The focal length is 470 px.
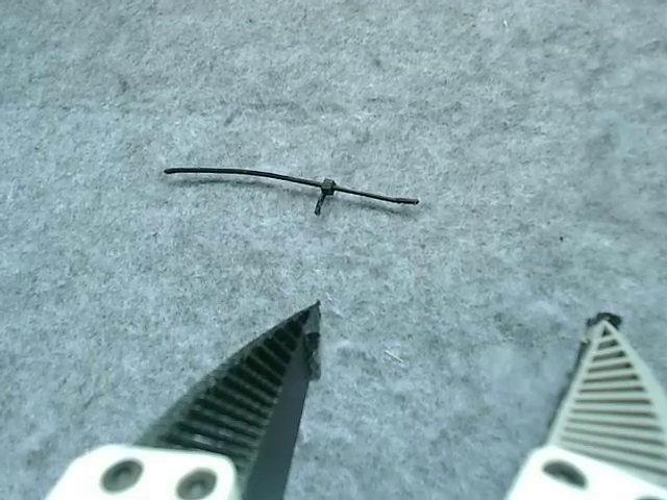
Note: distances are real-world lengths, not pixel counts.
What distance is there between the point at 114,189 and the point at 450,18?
163mm

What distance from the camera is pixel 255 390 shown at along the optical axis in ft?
0.321

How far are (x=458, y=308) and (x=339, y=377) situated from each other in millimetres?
45

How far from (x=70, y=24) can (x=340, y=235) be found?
215 mm

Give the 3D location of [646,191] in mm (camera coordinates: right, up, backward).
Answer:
(99, 18, -148)

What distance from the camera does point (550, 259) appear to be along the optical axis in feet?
0.491

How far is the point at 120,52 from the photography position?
245 millimetres

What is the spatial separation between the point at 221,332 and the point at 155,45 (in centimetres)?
15.6

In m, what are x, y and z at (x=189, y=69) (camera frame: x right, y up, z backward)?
(-0.069, 0.086, -0.226)

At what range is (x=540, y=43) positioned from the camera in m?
0.175

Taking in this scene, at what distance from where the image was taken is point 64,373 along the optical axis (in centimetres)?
19.1

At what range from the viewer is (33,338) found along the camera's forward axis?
0.201m

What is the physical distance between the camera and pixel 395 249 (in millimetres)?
166

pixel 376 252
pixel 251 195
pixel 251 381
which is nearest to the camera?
pixel 251 381

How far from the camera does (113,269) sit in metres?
0.201

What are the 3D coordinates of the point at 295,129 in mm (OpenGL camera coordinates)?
(-16, 50, -196)

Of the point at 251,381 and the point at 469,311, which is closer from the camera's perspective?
the point at 251,381

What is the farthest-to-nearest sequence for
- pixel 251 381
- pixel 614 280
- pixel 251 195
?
1. pixel 251 195
2. pixel 614 280
3. pixel 251 381

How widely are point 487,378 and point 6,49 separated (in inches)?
12.47

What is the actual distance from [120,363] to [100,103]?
13.3cm

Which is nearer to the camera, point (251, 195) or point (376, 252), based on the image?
point (376, 252)

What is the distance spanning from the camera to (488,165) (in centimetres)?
16.6

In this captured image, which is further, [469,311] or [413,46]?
[413,46]
